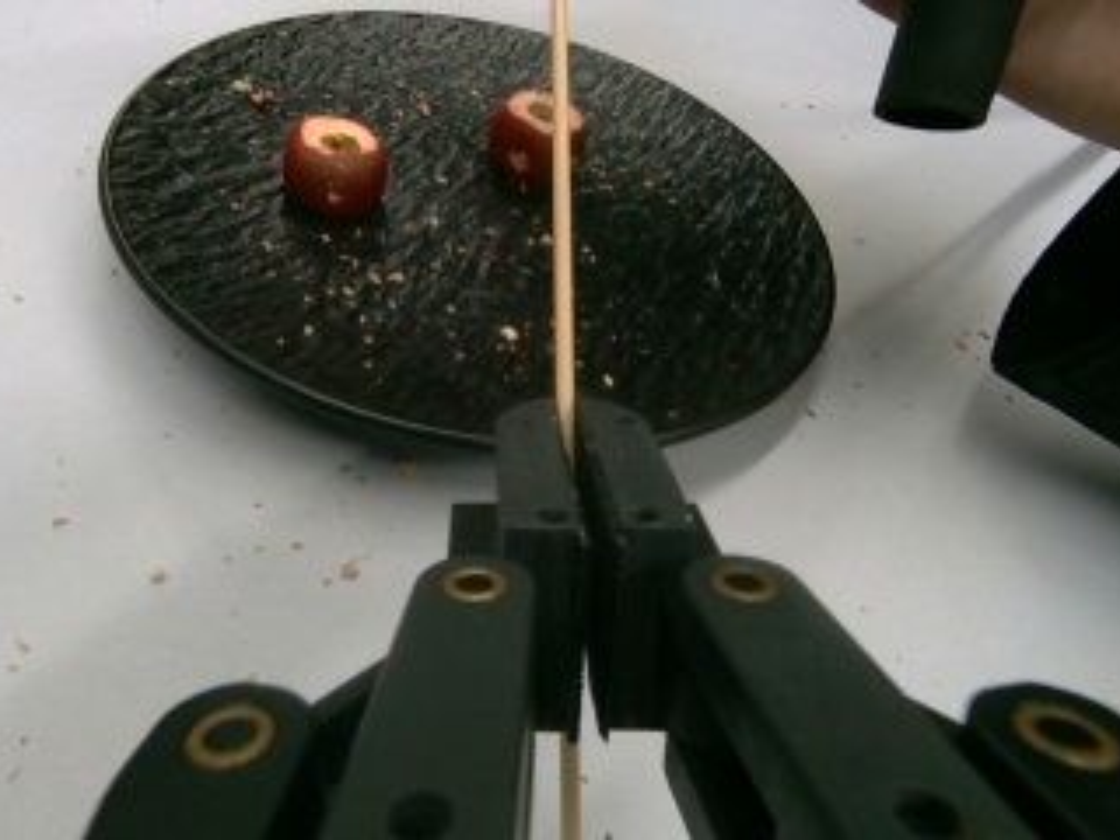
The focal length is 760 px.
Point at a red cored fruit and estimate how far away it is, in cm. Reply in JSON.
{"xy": [334, 166], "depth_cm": 20.5}
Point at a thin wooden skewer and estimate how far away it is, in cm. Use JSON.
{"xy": [565, 414], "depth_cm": 10.7}
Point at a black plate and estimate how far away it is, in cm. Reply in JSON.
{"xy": [369, 313], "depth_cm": 19.0}
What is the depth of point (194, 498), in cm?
16.1
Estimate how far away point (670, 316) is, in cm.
21.2
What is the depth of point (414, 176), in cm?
23.8
